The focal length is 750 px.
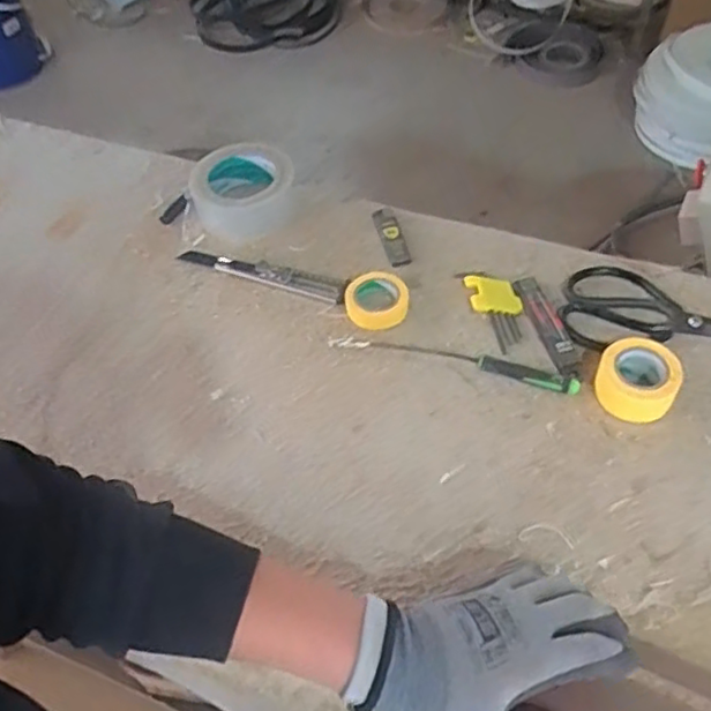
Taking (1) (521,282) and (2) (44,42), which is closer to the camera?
(1) (521,282)

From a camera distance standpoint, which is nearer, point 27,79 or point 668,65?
point 668,65

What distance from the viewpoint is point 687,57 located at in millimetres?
2035

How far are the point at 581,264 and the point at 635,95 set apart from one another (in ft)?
5.340

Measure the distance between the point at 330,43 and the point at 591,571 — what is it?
2376mm

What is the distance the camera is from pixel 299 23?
2.587m

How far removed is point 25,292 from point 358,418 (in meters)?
0.374

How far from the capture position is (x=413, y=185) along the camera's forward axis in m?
2.196

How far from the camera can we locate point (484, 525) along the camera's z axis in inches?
23.43

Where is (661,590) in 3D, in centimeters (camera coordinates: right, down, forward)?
(22.7, 17.4, 55.4)

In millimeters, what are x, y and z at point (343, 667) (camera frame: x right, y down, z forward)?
(-7, 182, 435)

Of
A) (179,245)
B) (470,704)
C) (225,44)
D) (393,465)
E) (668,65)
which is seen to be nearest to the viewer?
(470,704)

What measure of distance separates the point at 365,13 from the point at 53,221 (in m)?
2.089

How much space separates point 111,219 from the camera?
33.30 inches

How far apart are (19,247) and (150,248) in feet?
0.456

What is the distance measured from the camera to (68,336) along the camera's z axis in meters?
0.738

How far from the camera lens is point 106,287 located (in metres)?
0.775

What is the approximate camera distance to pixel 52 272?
2.573 ft

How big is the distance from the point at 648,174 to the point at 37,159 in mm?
1603

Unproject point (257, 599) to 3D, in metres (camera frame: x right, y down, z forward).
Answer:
(-0.058, 0.145, 0.442)

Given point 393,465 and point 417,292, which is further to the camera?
point 417,292

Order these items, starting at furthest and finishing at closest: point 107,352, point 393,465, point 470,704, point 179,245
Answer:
1. point 179,245
2. point 107,352
3. point 393,465
4. point 470,704

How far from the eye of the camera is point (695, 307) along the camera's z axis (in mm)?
708
